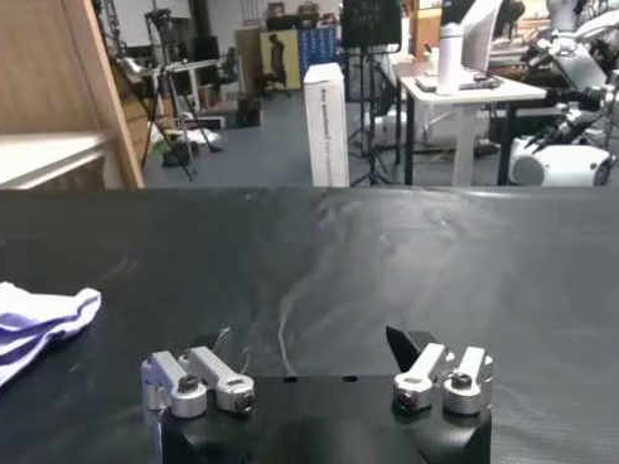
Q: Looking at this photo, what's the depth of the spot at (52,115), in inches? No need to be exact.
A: 62
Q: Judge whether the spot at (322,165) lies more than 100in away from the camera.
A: No.
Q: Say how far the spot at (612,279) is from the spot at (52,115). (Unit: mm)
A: 1810
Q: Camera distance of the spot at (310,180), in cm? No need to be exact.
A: 318
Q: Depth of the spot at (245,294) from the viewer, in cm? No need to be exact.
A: 40
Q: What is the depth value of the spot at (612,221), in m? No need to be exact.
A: 0.48
